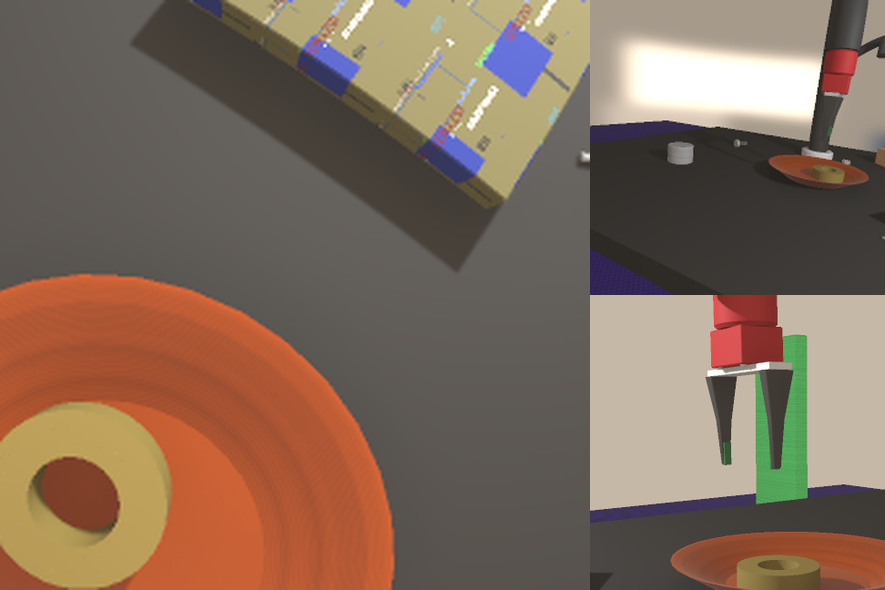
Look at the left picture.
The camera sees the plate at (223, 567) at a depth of 23.2 cm.
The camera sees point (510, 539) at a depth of 24.7 cm.
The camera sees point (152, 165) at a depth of 23.5 cm.
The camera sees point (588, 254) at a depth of 25.1 cm.
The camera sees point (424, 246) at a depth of 24.5 cm.
